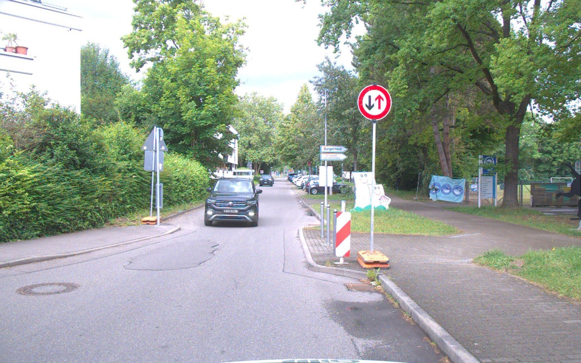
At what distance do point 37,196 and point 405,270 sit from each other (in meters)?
8.65

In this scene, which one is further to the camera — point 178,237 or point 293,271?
point 178,237

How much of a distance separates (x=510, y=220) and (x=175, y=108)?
66.0ft

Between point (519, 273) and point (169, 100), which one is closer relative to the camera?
point (519, 273)

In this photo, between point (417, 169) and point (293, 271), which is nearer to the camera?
point (293, 271)

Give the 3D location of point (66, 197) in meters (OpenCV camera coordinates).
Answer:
(-5.80, 0.45, 12.40)

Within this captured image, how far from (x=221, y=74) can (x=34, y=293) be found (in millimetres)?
27816

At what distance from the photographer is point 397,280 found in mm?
7022

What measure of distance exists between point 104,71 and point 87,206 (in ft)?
81.7

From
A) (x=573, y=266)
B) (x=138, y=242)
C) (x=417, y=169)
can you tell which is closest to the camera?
(x=573, y=266)

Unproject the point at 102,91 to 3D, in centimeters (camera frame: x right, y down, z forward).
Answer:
(-1369, -587, 3466)

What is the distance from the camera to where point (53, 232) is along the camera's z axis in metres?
12.2

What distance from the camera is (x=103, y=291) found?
6.63 metres

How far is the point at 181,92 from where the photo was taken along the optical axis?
93.3 ft

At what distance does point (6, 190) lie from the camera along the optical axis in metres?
10.6

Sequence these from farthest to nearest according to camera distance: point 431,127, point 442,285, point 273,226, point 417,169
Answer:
point 417,169 → point 431,127 → point 273,226 → point 442,285

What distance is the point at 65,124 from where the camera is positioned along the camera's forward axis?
13217mm

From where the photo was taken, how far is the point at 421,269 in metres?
7.94

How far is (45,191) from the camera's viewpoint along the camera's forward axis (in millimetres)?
11643

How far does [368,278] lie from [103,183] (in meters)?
9.58

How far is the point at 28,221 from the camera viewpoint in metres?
11.3

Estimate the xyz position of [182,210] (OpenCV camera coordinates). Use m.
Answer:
(-4.78, 1.32, 20.83)

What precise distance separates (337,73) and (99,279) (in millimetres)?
19494
